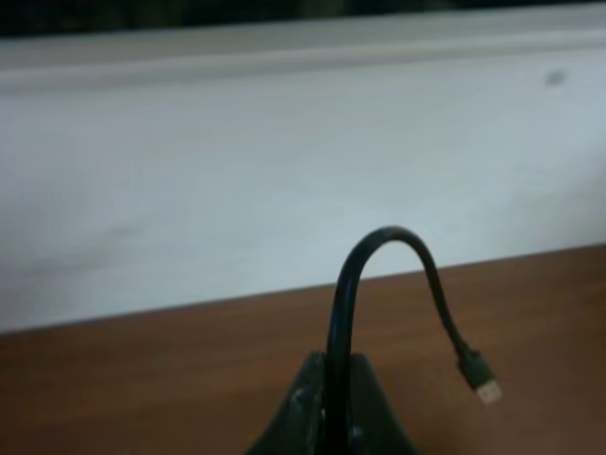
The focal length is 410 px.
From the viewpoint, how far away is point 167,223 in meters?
0.542

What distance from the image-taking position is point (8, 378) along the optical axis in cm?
60.0

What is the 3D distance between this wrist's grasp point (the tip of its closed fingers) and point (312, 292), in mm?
575

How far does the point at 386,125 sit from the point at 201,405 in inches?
16.89

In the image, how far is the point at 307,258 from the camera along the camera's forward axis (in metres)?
0.623

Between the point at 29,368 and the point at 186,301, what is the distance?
22.2 centimetres

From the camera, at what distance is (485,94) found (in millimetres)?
460

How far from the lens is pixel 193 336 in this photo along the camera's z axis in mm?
624

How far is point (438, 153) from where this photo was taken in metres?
0.514

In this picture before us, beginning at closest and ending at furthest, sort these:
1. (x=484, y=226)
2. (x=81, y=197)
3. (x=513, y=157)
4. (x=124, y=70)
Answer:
(x=124, y=70)
(x=81, y=197)
(x=513, y=157)
(x=484, y=226)

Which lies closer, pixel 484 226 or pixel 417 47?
pixel 417 47

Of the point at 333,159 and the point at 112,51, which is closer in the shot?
the point at 112,51

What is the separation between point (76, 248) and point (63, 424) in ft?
0.733

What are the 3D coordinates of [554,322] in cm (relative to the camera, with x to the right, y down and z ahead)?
(38.9, 14.8, 59.4)

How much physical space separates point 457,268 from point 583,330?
209 mm

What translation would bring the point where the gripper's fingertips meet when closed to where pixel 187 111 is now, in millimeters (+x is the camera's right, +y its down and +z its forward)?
(-128, -154, 345)

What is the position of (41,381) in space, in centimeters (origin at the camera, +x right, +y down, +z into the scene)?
(-35.5, 21.0, 59.3)

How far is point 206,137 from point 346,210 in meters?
0.208

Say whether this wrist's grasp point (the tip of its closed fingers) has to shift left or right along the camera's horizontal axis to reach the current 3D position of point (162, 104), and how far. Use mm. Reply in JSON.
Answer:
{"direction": "left", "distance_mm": 150}

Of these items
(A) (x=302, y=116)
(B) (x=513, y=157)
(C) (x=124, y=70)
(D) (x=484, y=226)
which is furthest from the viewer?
(D) (x=484, y=226)

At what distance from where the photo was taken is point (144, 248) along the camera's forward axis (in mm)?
567

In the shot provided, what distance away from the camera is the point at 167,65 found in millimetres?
403

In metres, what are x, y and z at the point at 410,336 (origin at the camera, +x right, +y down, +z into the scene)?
(0.162, 0.163, 0.598)

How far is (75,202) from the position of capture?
1.654ft

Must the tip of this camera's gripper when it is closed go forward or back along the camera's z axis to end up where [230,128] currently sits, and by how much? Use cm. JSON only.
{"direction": "forward", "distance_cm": 36.3}

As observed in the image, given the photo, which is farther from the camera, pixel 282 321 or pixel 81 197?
pixel 282 321

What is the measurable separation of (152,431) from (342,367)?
1.781 ft
